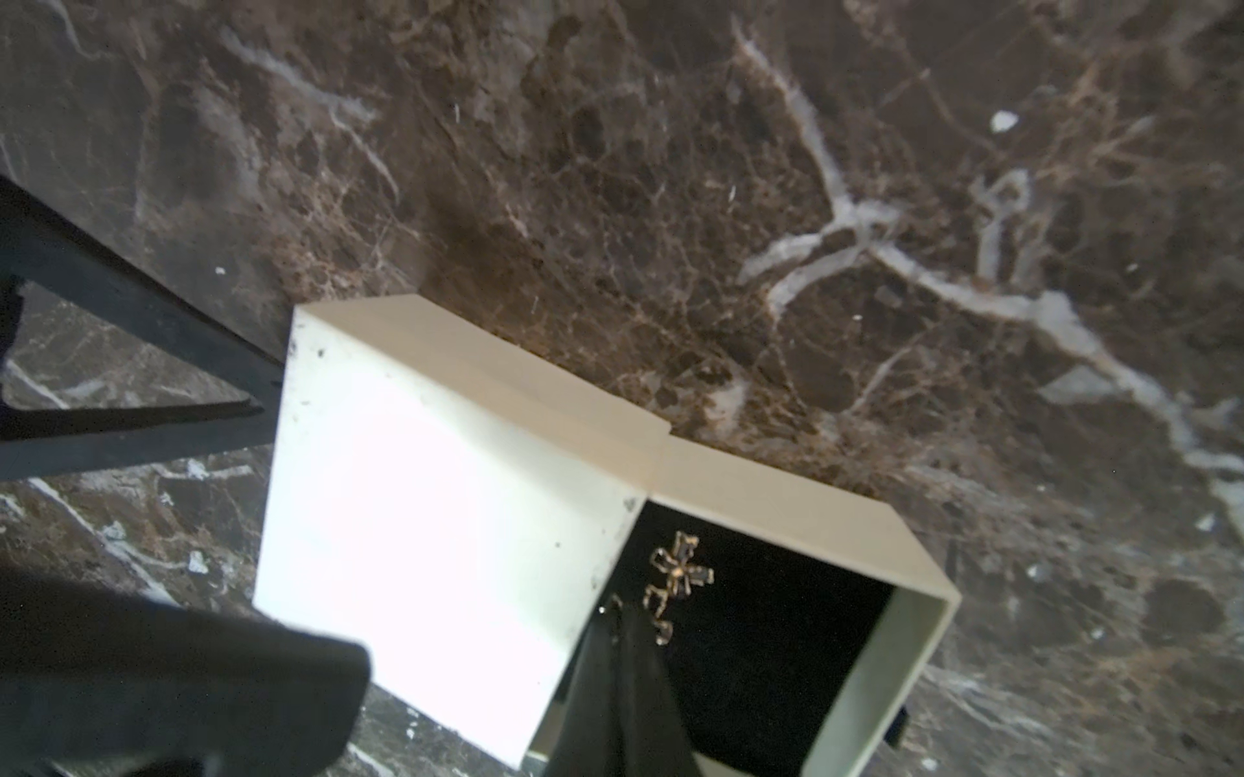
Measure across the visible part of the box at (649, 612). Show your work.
Real span: about 13.9 cm
Opposite edges: (276, 447), (890, 720)
Span in the image = sqrt((890 - 276)^2 + (720 - 447)^2) = 672 px
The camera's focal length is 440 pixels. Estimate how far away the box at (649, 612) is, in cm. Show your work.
Distance from the camera = focal length * real span / span in the image = 440 * 13.9 / 672 = 9.1 cm
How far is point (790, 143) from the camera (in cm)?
9.5
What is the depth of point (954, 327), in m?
0.098
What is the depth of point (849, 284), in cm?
10.0
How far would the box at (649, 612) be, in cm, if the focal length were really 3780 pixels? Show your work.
Distance from the camera = focal length * real span / span in the image = 3780 * 13.9 / 672 = 78.2 cm
